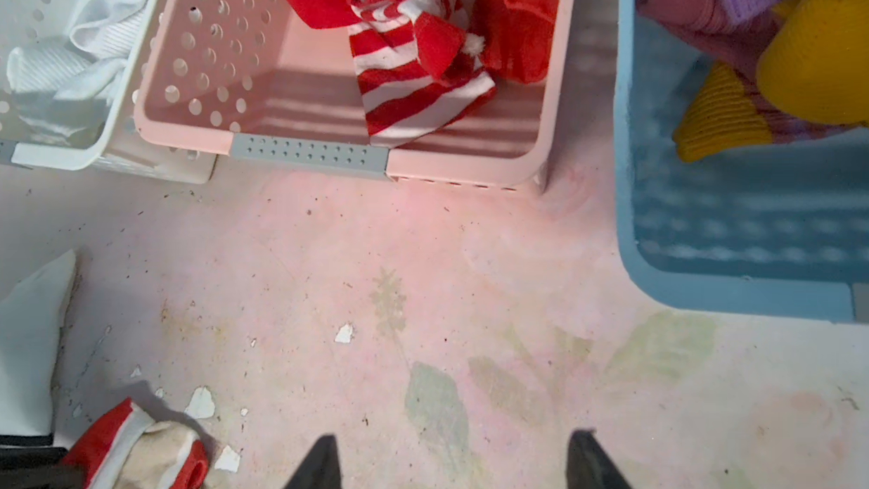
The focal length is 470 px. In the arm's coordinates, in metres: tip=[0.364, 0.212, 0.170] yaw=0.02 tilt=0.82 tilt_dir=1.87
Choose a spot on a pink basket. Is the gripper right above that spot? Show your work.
Pink basket: at (198, 1)
Going straight down, the gripper lands at: (529, 389)
Gap right in the image ≈ -0.166 m
Gap up in the image ≈ 0.189 m
Image right, in the arm's axes = (cos(yaw), sin(yaw)) = (cos(0.02), sin(0.02)) = (1.000, 0.020)
Image up, in the arm's axes = (-sin(yaw), cos(yaw)) = (-0.020, 1.000)
Move = gap right × image right + gap up × image up = -0.166 × (1.000, 0.020) + 0.189 × (-0.020, 1.000) = (-0.170, 0.186) m
Goal = tip + move = (0.364, 0.212) + (-0.170, 0.186) = (0.194, 0.398) m
Length of the move = √((-0.170)² + 0.186²) = 0.252 m
Lined up (within 0.02 m)? 0.252 ≥ 0.02, so no
